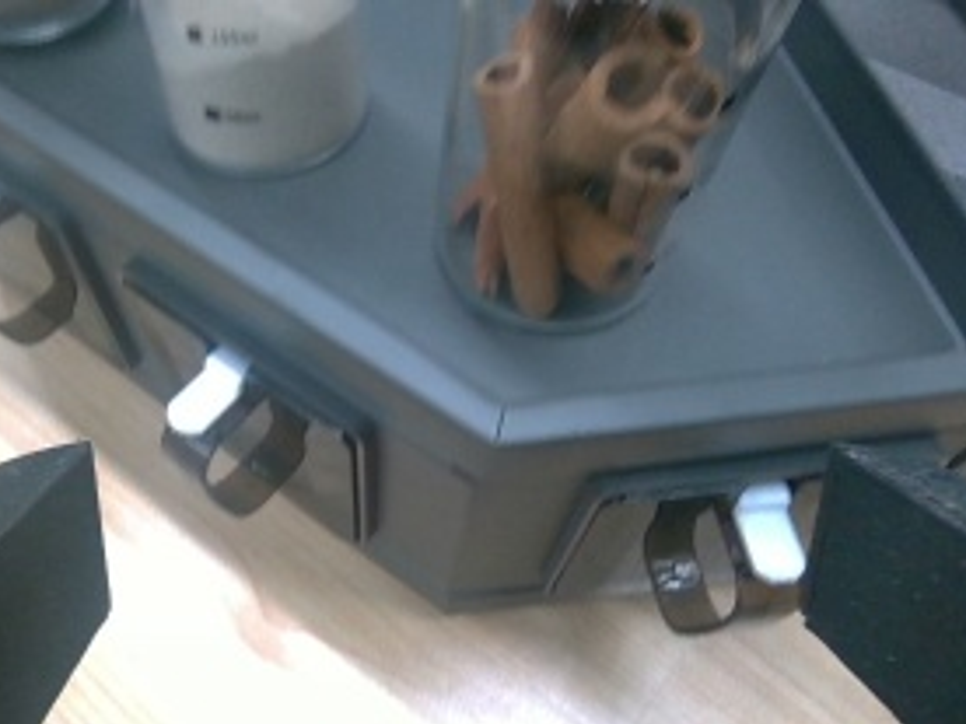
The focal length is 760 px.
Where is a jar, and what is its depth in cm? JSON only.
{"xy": [257, 57], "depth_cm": 17.5}
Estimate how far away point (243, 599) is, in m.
0.270
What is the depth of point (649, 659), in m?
0.260
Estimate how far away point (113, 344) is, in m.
0.265
